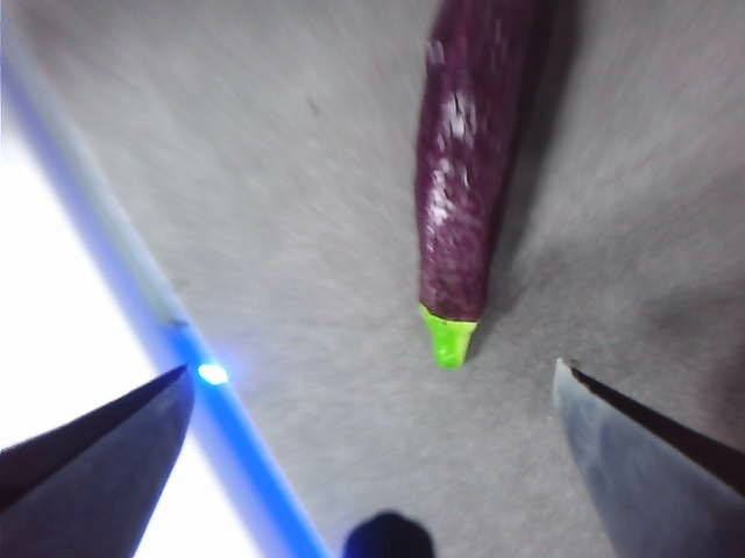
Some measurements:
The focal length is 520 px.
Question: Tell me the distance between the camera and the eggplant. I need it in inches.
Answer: About 7.4 in.

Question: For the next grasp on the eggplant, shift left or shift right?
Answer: Right.

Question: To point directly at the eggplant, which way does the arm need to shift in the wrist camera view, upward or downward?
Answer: Up.

